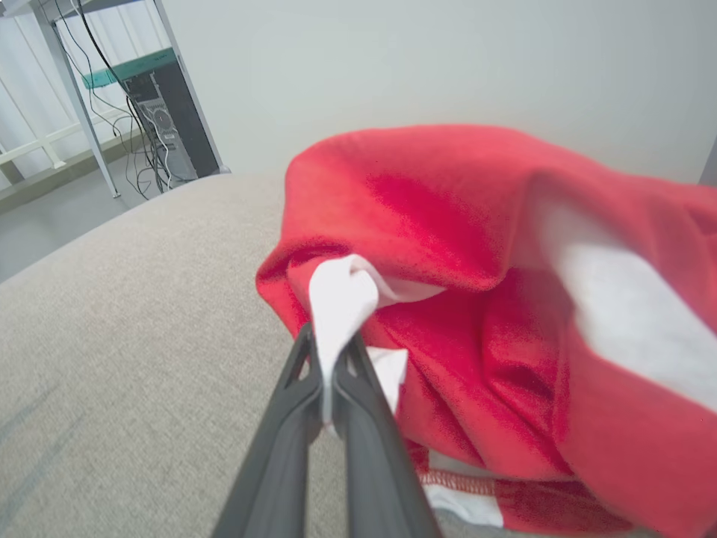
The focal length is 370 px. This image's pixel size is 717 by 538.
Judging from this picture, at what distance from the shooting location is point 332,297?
9.0cm

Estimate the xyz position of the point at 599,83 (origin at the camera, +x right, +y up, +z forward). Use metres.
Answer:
(0.287, 0.222, 0.478)

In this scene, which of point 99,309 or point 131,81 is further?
point 131,81

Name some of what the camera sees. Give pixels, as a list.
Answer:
- garment [518, 300]

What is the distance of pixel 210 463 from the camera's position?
6.35 inches

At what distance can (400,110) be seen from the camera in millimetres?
634

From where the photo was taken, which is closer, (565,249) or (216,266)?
(565,249)

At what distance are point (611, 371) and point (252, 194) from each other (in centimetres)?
42.4

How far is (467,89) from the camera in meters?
0.56

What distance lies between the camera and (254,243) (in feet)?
1.07

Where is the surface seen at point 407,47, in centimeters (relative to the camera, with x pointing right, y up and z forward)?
(7.0, 32.5, 57.5)

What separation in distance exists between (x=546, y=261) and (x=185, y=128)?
164.6 centimetres

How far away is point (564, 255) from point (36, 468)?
269 mm

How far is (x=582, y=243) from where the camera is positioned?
82mm

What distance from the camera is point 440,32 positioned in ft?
1.77

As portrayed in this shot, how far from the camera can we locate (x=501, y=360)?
103 millimetres

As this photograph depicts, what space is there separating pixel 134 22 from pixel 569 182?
99.40 inches

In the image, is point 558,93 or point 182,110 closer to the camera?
point 558,93
